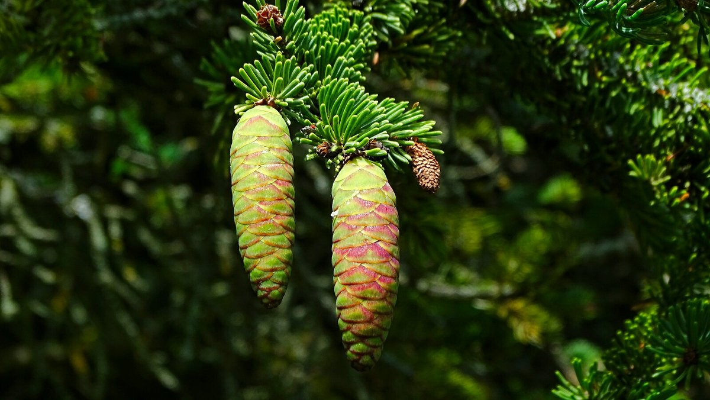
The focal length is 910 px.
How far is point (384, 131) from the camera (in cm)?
36.1
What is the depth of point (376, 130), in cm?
35.1
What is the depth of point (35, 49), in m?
0.47
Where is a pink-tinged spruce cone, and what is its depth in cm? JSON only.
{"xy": [364, 260], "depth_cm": 33.1}
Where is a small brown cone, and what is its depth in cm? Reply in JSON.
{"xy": [425, 166], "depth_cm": 35.8}
